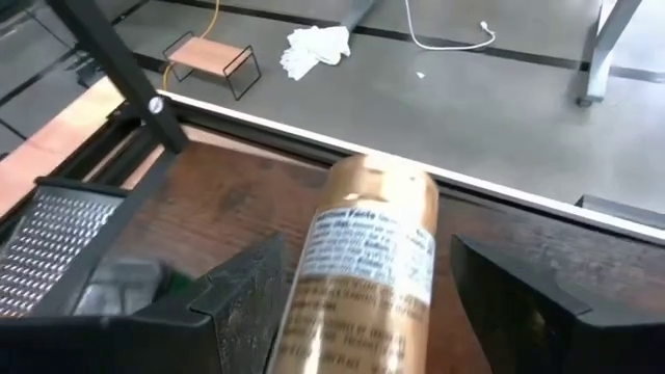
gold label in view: YES
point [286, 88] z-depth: 1.7 metres
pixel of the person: not in the image
